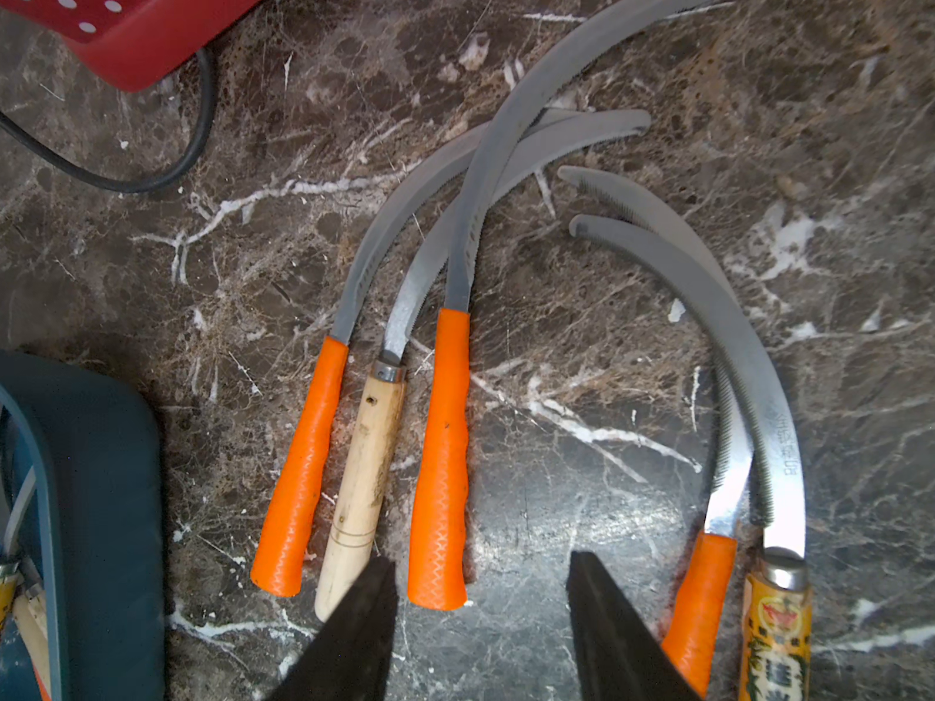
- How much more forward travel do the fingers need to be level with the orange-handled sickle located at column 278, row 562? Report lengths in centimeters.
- Roughly 8.9 cm ahead of the tips.
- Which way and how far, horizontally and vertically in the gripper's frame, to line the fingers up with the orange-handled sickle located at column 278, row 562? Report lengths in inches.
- Move 4.7 in to the left and 4.6 in down.
